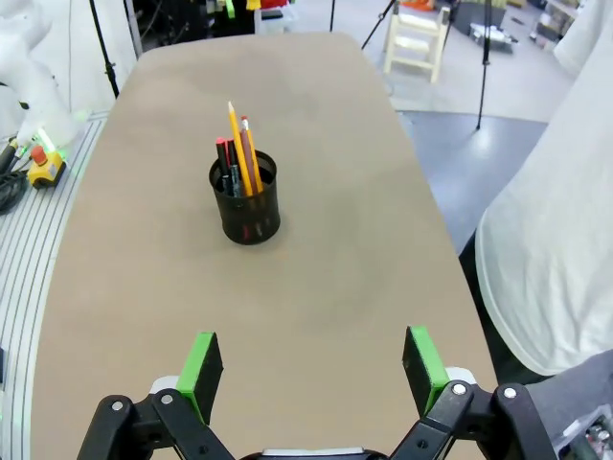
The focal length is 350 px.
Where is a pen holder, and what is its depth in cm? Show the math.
Position in the image: (250, 218)
Edge pixels: (218, 206), (276, 192)
Span in pixels = sqrt((276 - 218)**2 + (206 - 192)**2) = 60 px
Actual span ~ 7.4 cm
Distance = focal length * actual span / span in pixels = 350 * 7.4 / 60 = 43.2 cm
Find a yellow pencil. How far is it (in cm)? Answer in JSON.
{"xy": [250, 191], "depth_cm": 42.7}
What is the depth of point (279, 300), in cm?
42.1
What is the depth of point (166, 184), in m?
0.525
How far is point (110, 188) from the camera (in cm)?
52.1
